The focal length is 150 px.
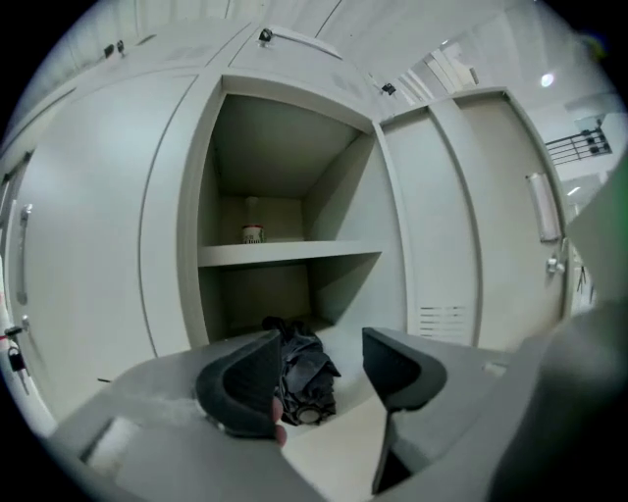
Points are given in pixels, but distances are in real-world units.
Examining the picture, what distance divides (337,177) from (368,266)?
22.4 centimetres

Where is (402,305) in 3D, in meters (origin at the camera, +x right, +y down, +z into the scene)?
(0.137, 0.084, 0.210)

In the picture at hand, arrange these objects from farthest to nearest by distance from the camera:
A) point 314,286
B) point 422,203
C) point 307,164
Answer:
point 314,286 > point 307,164 > point 422,203

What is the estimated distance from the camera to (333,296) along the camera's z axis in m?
0.401

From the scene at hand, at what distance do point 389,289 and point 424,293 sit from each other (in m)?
0.065

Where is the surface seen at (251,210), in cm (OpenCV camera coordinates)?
(-20.1, -13.1, 42.7)

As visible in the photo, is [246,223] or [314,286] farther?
[314,286]

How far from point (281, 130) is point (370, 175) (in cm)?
17.7

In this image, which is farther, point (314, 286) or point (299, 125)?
point (314, 286)

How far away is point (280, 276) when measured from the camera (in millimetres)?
504

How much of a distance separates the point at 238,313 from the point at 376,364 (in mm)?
475

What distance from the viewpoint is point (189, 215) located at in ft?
0.298

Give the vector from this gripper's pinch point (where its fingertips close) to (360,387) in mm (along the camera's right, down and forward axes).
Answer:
(53, 136, 50)

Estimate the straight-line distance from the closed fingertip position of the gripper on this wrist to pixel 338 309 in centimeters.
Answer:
29.4

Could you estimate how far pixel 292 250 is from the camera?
166 mm

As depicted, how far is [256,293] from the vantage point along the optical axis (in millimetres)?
460

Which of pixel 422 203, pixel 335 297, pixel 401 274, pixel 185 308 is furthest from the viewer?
pixel 335 297

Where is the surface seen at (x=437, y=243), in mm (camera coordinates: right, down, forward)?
(162, -12, 167)

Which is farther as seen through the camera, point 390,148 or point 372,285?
point 372,285

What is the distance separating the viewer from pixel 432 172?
16.3cm

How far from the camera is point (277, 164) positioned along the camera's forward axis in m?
0.309

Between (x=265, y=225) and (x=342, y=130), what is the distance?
35.9 centimetres

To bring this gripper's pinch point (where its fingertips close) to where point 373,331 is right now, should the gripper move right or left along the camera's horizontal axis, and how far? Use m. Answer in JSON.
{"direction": "right", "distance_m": 0.026}

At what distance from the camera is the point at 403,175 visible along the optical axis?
0.191 meters

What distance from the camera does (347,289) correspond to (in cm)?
34.4

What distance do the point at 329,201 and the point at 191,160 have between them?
33.2 centimetres

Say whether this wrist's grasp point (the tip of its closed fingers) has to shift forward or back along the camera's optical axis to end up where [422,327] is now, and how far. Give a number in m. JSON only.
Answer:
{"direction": "forward", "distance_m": 0.067}
